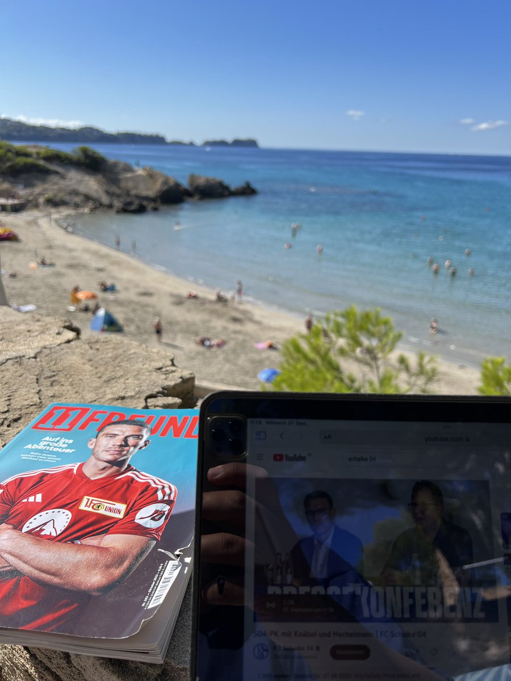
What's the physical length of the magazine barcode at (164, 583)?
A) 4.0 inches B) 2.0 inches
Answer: B)
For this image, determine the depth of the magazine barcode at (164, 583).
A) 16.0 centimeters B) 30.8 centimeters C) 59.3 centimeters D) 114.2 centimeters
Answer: C)
